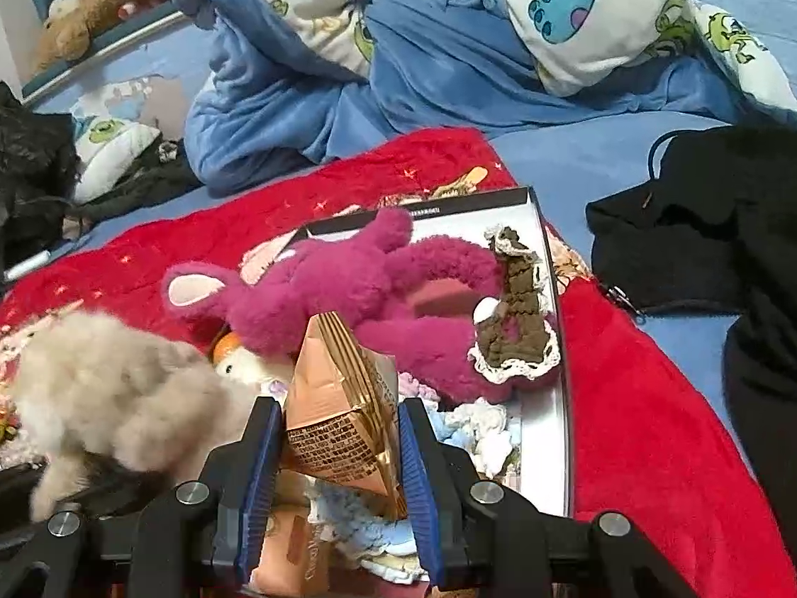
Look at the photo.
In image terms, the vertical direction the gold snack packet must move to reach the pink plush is up.
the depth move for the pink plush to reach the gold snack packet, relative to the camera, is closer
